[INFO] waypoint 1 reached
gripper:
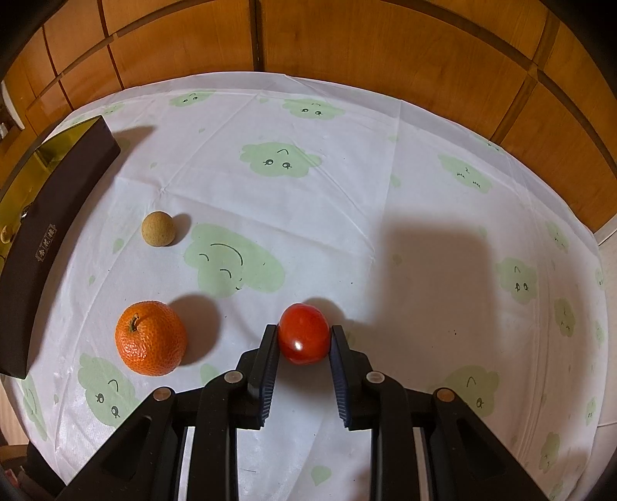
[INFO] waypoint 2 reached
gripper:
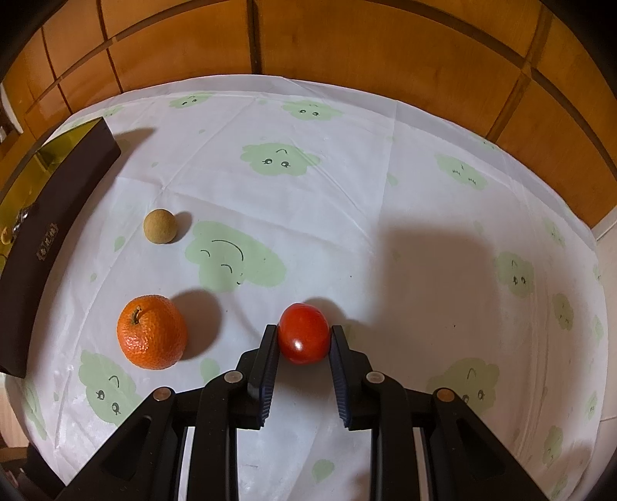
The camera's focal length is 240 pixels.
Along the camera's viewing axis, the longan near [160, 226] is one hundred thirty-two millimetres out.
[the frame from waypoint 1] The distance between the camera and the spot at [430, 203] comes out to one hundred seventy-one millimetres.
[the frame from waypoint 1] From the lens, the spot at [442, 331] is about one hundred thirty millimetres away.
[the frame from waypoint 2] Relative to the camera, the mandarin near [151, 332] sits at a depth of ninety-one millimetres.
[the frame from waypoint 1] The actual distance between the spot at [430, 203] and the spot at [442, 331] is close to one hundred four millimetres.
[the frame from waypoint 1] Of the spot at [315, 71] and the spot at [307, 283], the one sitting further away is the spot at [315, 71].
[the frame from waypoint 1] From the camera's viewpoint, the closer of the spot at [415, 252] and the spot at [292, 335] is the spot at [292, 335].
